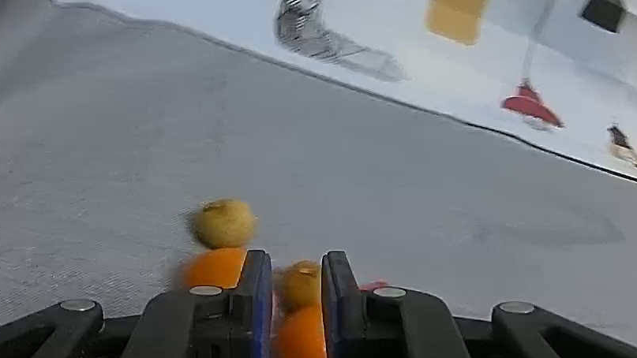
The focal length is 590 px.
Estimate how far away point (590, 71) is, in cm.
61.4
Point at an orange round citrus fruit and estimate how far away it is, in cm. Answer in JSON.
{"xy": [301, 334], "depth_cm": 23.2}
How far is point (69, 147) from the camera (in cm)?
29.3
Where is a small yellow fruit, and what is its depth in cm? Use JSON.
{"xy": [301, 281], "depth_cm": 26.3}
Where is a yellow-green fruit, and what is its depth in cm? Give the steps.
Location: (222, 224)
Endpoints: (193, 224), (255, 222)
Size in pixels = sqrt((255 - 193)^2 + (224 - 222)^2) = 62 px
Real size: about 3.0 cm
Distance from the camera = focal length * real size / size in pixels = 590 * 3.0 / 62 = 28.5 cm
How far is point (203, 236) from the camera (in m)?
0.278
